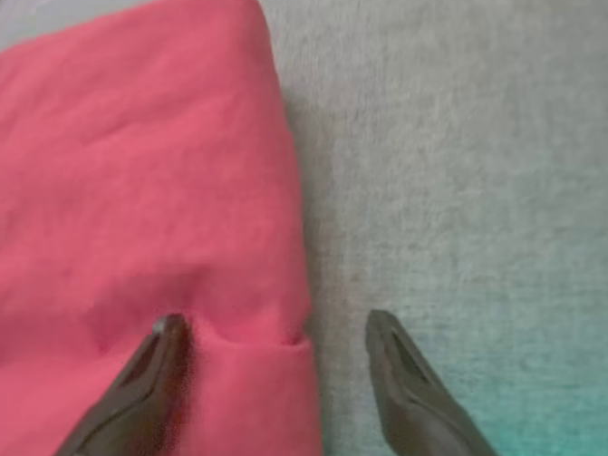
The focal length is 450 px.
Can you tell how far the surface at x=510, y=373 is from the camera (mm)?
It's about 88 mm away.
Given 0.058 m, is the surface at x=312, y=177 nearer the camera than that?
no
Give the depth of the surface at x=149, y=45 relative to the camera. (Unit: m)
Depth: 0.117 m.
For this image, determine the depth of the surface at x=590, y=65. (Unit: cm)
Depth: 11.4 cm.
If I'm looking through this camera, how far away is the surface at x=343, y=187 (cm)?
The surface at x=343, y=187 sits about 12.4 cm away.
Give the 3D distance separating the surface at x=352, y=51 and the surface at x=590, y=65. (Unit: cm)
Around 6.5 cm.
